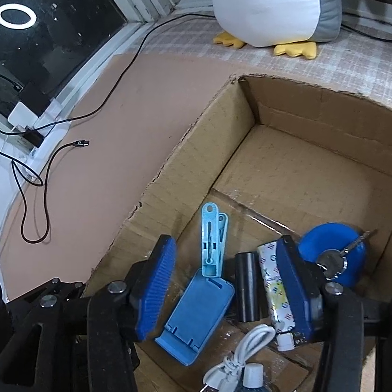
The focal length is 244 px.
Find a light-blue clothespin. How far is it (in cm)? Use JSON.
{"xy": [213, 244], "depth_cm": 17.3}
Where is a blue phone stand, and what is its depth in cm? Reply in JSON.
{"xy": [198, 314], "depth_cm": 16.4}
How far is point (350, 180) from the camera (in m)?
0.18
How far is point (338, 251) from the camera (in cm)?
14.2
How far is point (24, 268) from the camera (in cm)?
27.7
